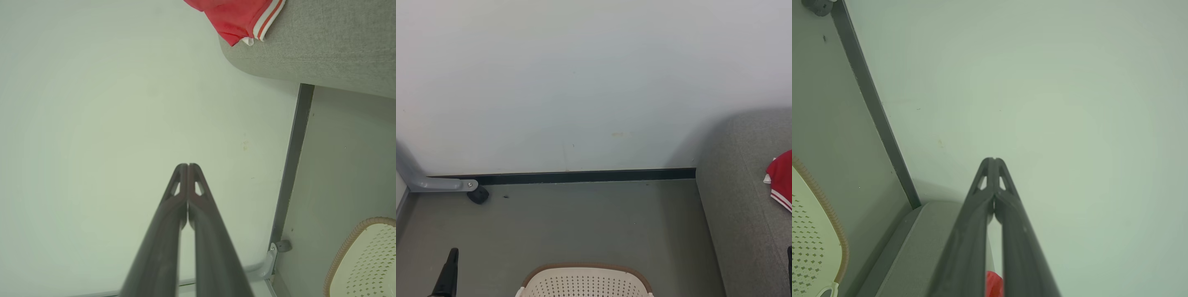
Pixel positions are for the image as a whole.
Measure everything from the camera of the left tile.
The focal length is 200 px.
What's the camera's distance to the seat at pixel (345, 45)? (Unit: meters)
0.16 meters
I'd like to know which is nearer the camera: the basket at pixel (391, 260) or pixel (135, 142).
the basket at pixel (391, 260)
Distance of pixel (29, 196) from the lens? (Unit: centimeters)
61 centimeters
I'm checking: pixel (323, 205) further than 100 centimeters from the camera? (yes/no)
no
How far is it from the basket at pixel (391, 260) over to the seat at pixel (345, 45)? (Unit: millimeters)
500 millimeters
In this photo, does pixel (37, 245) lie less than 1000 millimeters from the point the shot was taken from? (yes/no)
yes
